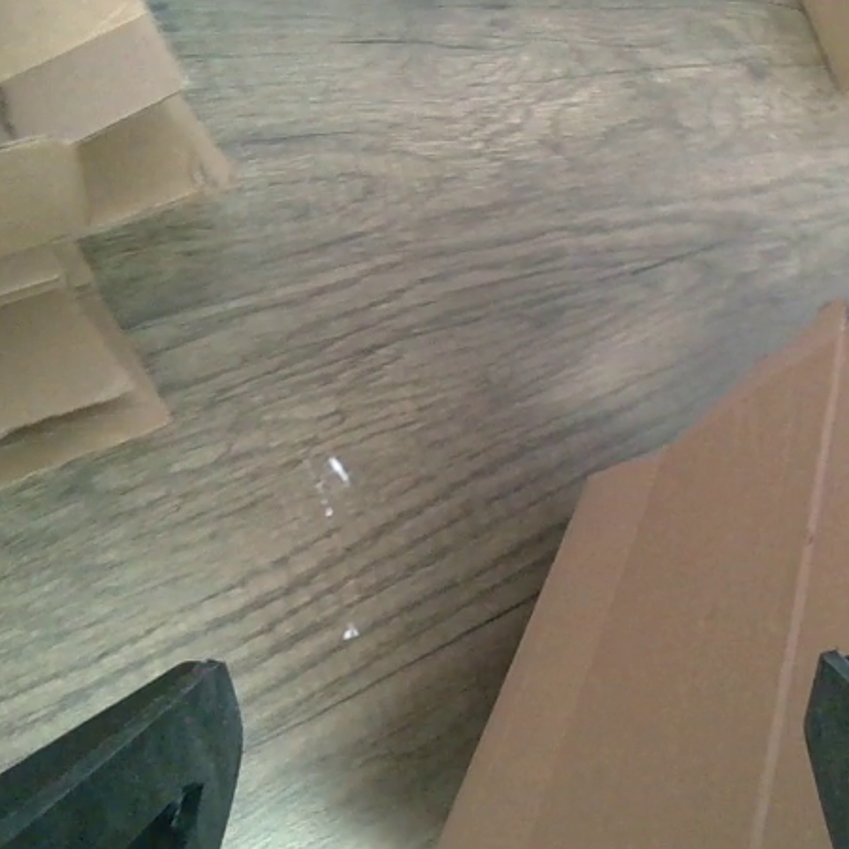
The Euclidean distance from the gripper fingertips to the cardboard box seen at (848, 507) is 10.9 cm.
